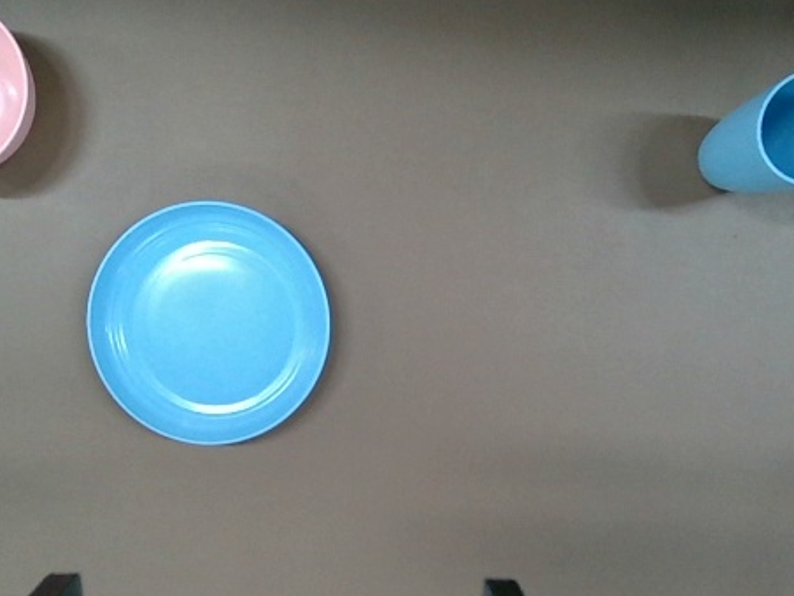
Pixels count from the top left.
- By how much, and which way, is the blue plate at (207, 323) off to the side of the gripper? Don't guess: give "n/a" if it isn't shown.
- 9.1 cm to the left
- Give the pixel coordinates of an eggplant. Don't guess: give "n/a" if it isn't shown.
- n/a
